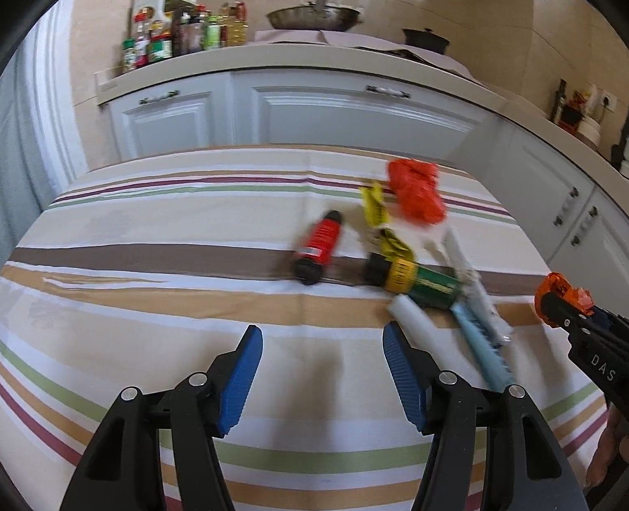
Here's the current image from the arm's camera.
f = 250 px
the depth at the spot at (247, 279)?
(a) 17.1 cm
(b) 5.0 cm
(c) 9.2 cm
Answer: a
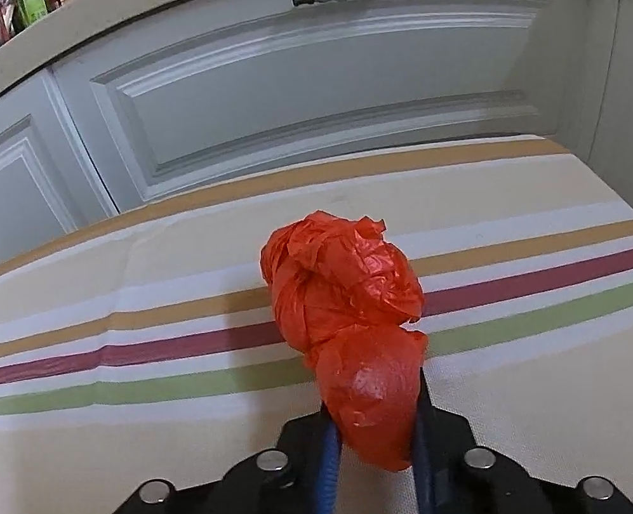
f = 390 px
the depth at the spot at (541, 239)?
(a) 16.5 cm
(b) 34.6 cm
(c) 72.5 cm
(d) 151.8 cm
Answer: a
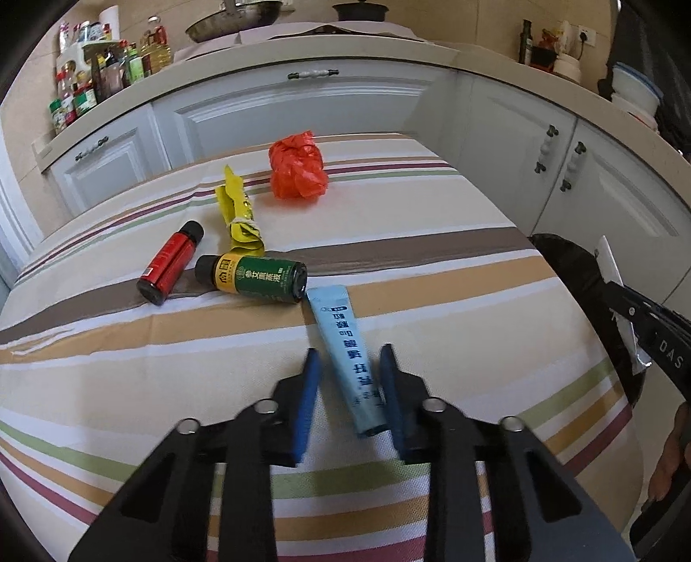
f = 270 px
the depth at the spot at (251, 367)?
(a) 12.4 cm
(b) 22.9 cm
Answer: a
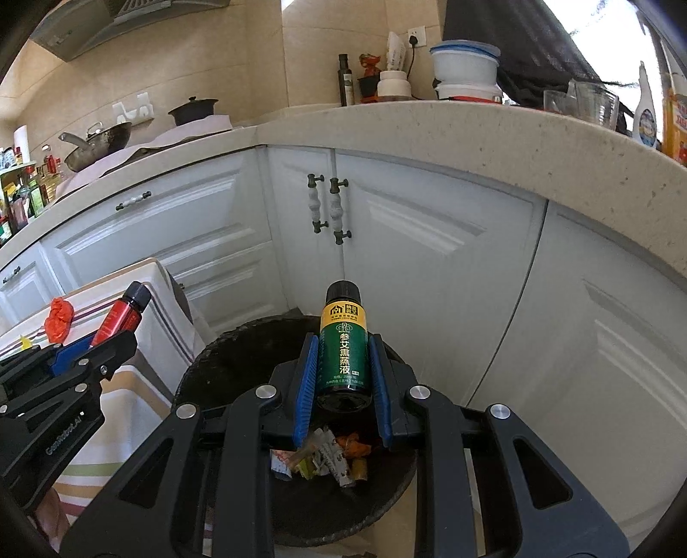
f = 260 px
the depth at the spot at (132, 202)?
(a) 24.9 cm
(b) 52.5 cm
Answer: b
